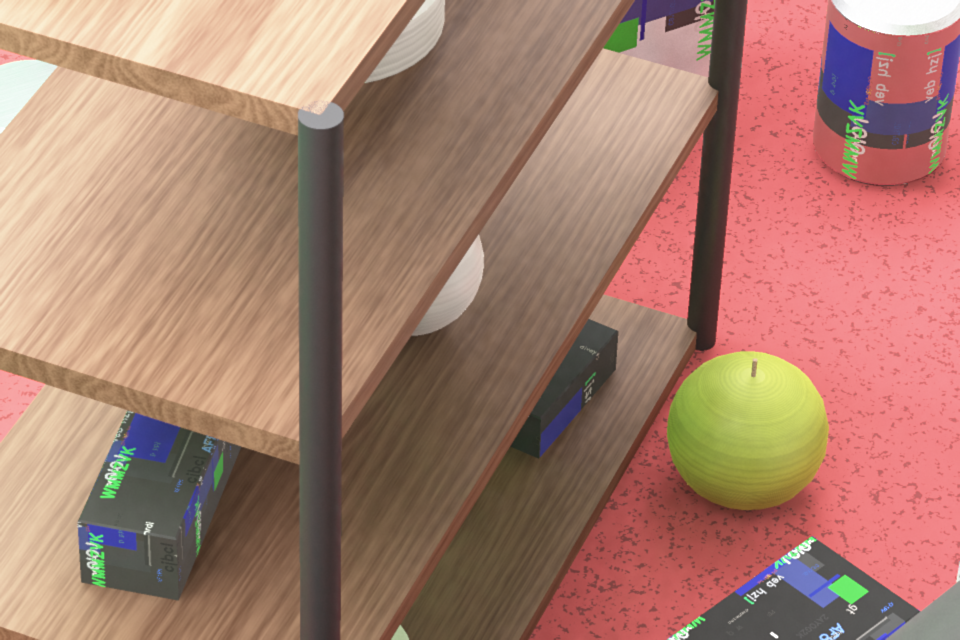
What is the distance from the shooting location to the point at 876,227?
2004 millimetres

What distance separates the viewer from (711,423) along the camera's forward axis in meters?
1.792

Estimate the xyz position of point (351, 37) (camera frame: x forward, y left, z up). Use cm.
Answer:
(131.3, 4.6, 10.0)

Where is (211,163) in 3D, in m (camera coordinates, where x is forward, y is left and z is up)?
(1.508, 0.109, 0.064)

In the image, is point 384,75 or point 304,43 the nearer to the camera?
point 304,43

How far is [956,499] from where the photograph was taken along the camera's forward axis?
1846 millimetres

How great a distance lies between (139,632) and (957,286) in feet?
2.001

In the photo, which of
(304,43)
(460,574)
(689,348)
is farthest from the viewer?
(689,348)

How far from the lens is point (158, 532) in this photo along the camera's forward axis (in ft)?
4.982

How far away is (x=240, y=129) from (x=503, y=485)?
1.175 feet

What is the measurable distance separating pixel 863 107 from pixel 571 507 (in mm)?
317

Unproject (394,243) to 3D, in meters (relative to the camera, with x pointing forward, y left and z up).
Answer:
(1.473, 0.034, 0.030)

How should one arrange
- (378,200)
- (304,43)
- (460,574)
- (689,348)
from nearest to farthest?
1. (304,43)
2. (378,200)
3. (460,574)
4. (689,348)

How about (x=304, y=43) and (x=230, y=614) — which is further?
(x=230, y=614)

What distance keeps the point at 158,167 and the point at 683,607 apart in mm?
412

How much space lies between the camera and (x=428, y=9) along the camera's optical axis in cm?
155.3

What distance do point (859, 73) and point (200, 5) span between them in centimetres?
72.4

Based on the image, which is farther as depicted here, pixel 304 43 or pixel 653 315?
pixel 653 315

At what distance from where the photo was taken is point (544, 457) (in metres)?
1.842

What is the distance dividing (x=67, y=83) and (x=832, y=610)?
427 millimetres

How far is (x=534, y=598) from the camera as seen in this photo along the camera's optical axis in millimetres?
1768

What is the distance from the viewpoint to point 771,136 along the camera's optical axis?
206.1 centimetres

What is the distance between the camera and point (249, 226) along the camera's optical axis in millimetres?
1479
